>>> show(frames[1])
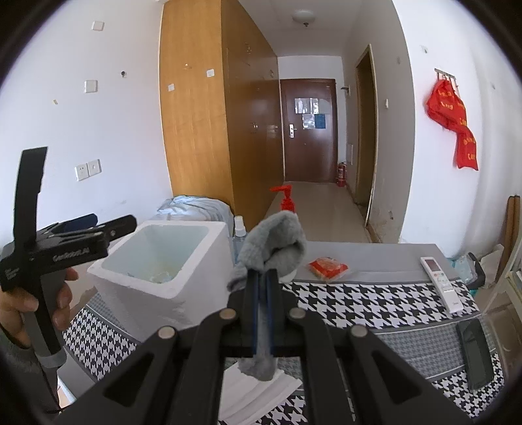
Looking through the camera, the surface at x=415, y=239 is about 1.15 m away.
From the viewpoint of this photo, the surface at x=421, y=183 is 0.98 m away.
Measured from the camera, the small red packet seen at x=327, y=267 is 0.41 m away.
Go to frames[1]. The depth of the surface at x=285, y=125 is 3.41 m.
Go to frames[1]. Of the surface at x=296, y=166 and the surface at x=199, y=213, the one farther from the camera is the surface at x=296, y=166.
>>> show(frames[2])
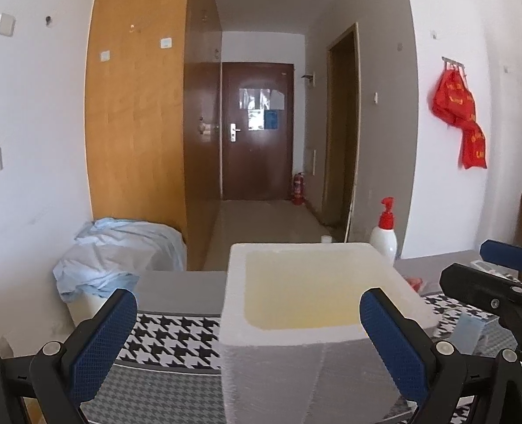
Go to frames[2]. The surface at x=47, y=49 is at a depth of 0.75 m.
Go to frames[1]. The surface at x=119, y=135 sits 0.98 m from the camera.
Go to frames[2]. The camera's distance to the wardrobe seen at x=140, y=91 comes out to 1.20 m.
